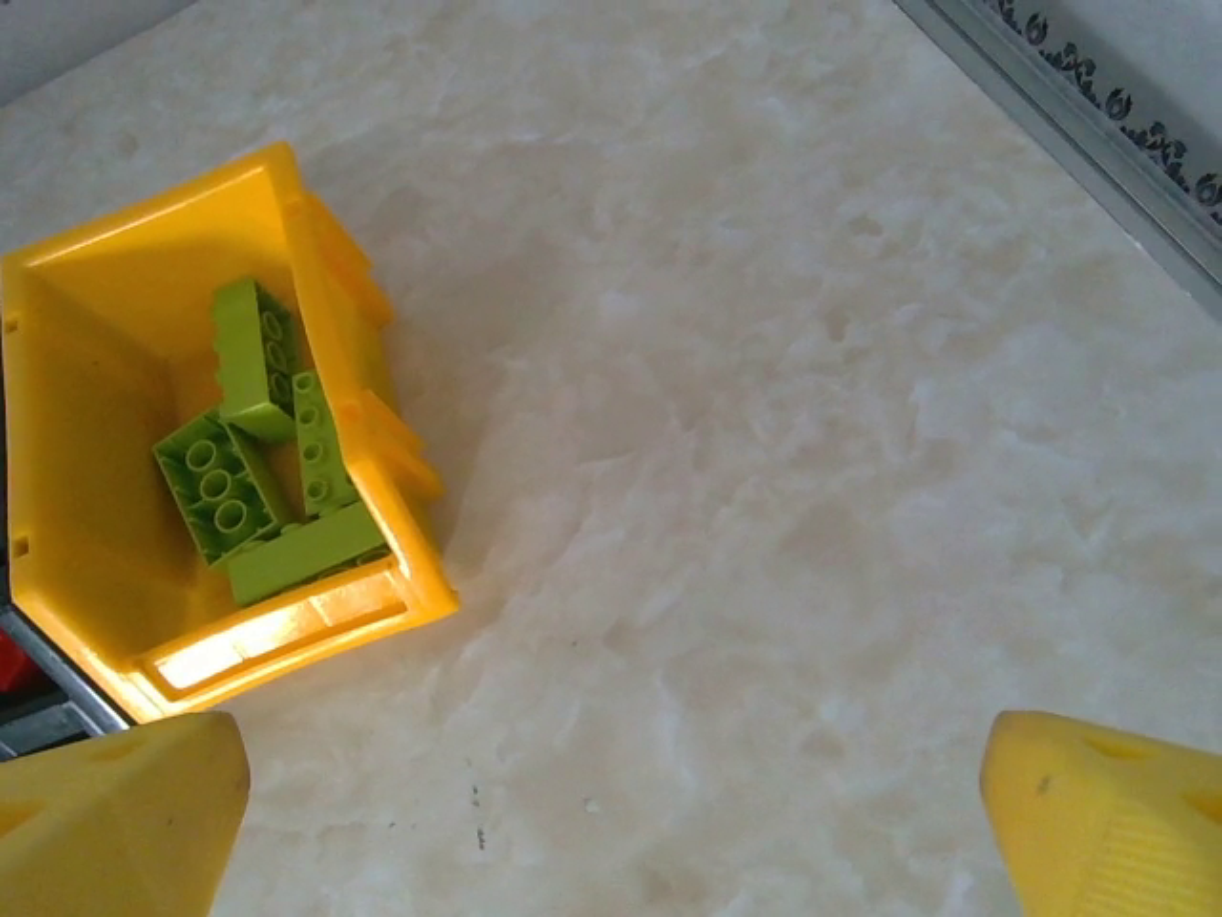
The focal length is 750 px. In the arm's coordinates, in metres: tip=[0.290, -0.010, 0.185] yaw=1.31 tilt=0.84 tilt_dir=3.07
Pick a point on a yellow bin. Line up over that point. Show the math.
Yellow bin: at (77, 383)
Spot straight below the gripper: (716, 753)
Offset right in the image ~ -0.227 m
Offset up in the image ~ 0.130 m
Image right, in the arm's axes = (cos(yaw), sin(yaw)) = (cos(1.31), sin(1.31)) = (0.258, 0.966)
Image up, in the arm's axes = (-sin(yaw), cos(yaw)) = (-0.966, 0.258)
Move = offset right * image right + offset up * image up = -0.227 * (0.258, 0.966) + 0.130 * (-0.966, 0.258) = (-0.184, -0.186) m
Goal = tip + move = (0.290, -0.010) + (-0.184, -0.186) = (0.106, -0.196) m
Length of the move = sqrt((-0.184)**2 + (-0.186)**2) = 0.262 m
Lined up before moving (within 0.02 m)? 0.262 >= 0.02, so no
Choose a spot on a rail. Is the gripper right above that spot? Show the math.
Rail: at (1089, 134)
Spot straight below the gripper: (716, 753)
Offset right in the image ~ 0.186 m
Offset up in the image ~ 0.267 m
Image right, in the arm's axes = (cos(yaw), sin(yaw)) = (cos(1.31), sin(1.31)) = (0.258, 0.966)
Image up, in the arm's axes = (-sin(yaw), cos(yaw)) = (-0.966, 0.258)
Move = offset right * image right + offset up * image up = 0.186 * (0.258, 0.966) + 0.267 * (-0.966, 0.258) = (-0.210, 0.249) m
Goal = tip + move = (0.290, -0.010) + (-0.210, 0.249) = (0.080, 0.239) m
Length of the move = sqrt((-0.210)**2 + 0.249**2) = 0.326 m
Lined up (within 0.02 m)? 0.326 >= 0.02, so no
